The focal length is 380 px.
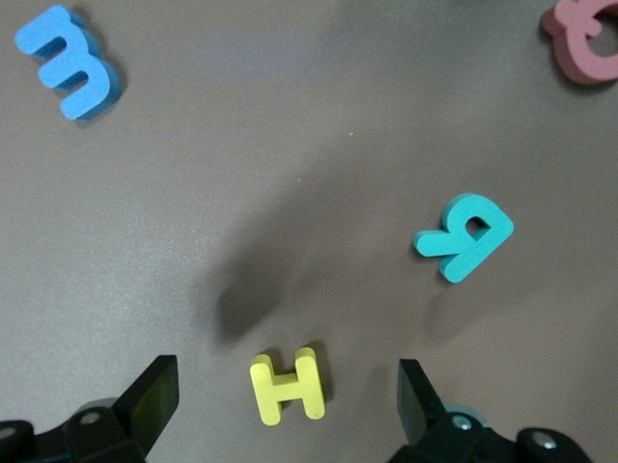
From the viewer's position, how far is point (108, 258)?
162 millimetres

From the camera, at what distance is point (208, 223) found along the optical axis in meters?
0.16

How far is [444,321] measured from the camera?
163 mm

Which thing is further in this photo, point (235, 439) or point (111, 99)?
point (235, 439)

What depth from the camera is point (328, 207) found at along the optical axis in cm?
15.5

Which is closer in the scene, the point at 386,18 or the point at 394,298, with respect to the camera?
the point at 386,18

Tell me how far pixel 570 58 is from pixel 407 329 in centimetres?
12.2

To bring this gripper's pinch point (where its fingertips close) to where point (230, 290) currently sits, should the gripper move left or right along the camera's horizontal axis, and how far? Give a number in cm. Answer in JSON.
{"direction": "left", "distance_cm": 2.5}

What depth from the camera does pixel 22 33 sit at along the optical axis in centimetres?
13.9

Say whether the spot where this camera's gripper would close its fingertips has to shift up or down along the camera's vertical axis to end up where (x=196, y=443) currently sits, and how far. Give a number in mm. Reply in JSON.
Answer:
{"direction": "down", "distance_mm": 38}

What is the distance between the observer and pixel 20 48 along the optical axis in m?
0.14

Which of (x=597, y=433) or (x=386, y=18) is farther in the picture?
(x=597, y=433)

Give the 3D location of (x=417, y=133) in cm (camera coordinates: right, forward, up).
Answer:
(4.2, 14.9, 4.1)

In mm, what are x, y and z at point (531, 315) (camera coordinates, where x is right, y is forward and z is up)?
(96, 162, -35)

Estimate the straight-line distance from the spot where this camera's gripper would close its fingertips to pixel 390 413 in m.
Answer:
0.05

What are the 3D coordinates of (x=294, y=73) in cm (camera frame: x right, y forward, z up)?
(-0.7, 14.6, 6.3)

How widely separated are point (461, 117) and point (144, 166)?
0.13 meters

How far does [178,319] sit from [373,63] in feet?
0.44

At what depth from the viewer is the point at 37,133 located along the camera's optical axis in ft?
0.50

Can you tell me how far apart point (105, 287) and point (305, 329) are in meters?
0.09

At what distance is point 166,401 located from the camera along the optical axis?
140 mm

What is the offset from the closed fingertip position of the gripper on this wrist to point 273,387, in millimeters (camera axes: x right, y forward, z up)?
(-7, 0, -5)

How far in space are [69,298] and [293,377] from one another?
0.11m

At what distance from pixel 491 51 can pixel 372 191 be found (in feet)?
0.23

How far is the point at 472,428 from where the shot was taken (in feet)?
0.33
